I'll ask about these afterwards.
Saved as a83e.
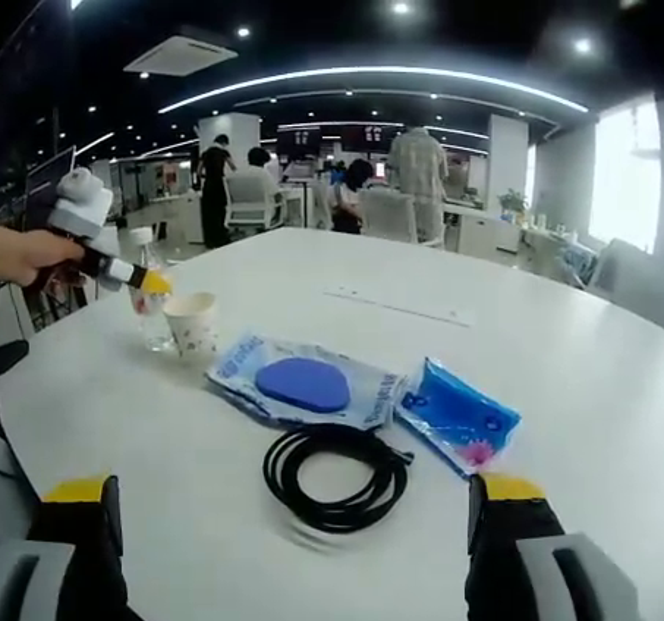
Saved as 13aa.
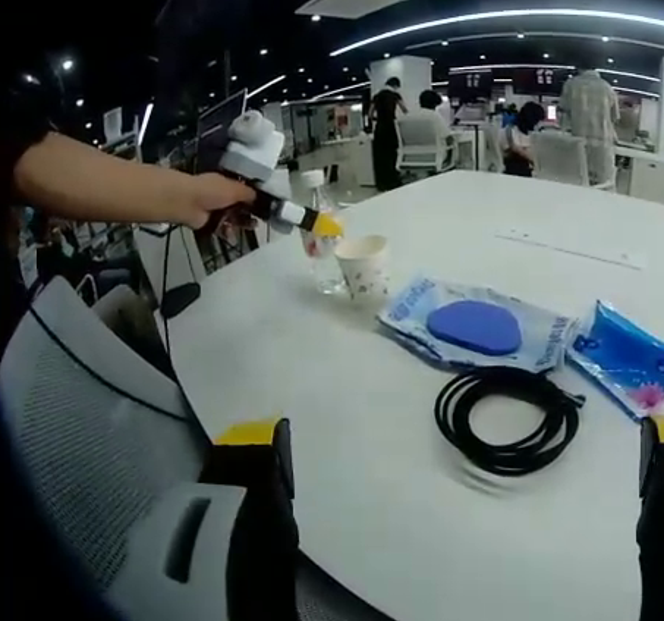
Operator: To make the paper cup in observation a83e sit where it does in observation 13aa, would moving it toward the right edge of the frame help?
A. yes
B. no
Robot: A. yes
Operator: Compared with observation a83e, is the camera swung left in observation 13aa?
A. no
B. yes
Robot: B. yes
